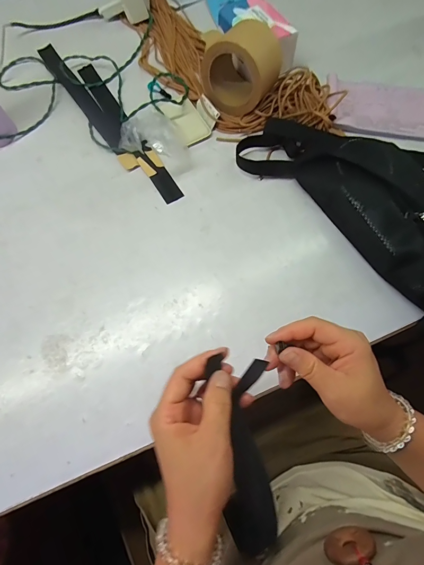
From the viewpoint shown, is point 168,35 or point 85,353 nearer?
point 85,353

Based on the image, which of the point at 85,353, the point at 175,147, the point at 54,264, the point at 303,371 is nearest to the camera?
the point at 303,371

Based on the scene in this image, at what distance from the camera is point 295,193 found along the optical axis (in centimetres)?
46.8

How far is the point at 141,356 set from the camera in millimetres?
393

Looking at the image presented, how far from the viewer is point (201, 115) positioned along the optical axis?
519 millimetres

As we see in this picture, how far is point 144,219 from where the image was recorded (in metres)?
0.464

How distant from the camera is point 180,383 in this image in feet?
0.838

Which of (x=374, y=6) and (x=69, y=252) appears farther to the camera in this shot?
(x=374, y=6)

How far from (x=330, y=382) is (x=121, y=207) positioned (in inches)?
14.82

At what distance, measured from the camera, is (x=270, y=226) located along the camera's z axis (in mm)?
448

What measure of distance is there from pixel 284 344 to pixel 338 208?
0.260m

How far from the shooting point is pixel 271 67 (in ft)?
1.526

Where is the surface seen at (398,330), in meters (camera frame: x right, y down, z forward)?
(0.243, 0.063, 0.398)

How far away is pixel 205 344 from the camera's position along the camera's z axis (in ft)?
1.302

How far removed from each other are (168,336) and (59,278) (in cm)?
17.8

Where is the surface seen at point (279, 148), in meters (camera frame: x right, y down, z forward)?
(0.108, -0.216, 0.494)

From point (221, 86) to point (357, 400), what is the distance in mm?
517

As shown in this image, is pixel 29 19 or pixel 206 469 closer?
pixel 206 469

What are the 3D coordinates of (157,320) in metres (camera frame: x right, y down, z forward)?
(-0.073, 0.051, 0.409)

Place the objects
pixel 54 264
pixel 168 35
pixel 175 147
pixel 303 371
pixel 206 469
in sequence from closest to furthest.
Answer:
pixel 206 469, pixel 303 371, pixel 54 264, pixel 175 147, pixel 168 35

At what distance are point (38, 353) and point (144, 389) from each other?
0.148m

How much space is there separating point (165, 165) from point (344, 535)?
495mm

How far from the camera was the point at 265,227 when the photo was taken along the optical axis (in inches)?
17.59
